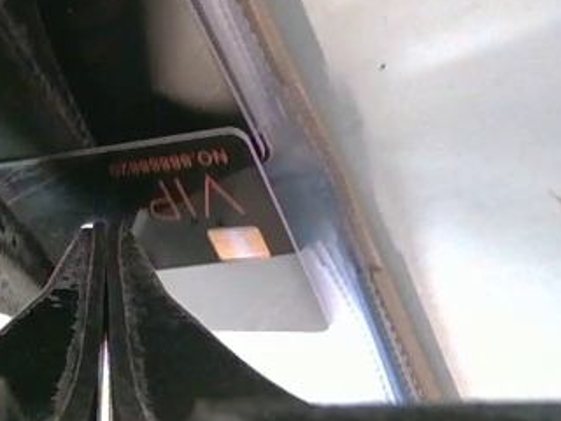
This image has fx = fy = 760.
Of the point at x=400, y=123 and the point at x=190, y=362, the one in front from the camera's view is the point at x=190, y=362.
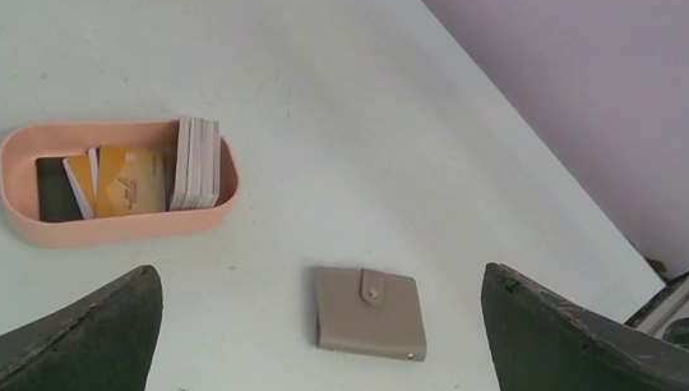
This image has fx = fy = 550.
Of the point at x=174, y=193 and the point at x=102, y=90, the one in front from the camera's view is the point at x=174, y=193.
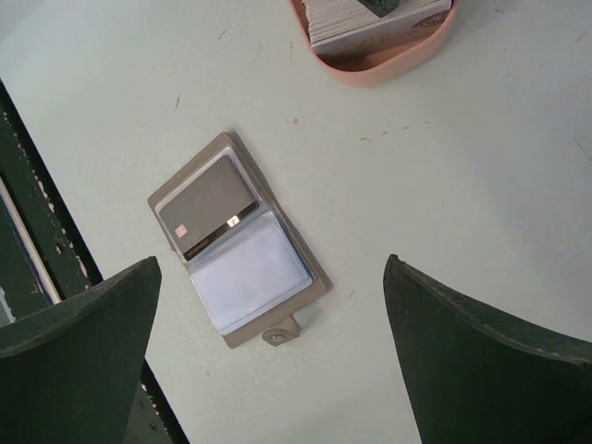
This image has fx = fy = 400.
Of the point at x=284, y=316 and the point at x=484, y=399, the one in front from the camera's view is the point at x=484, y=399.
